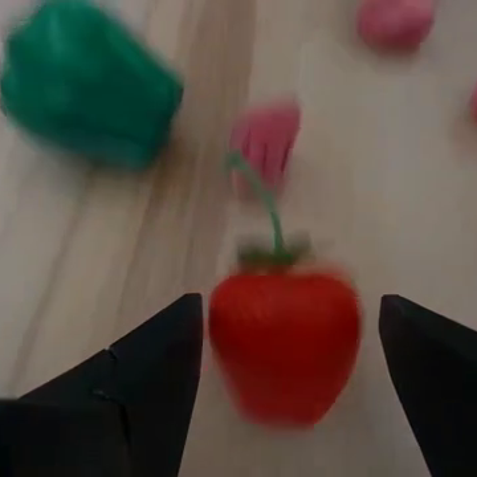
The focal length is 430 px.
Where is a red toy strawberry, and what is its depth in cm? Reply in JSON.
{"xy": [284, 305], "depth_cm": 9.9}
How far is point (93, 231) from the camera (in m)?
0.146
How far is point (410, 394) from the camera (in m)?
0.091
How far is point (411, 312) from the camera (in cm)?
9.3
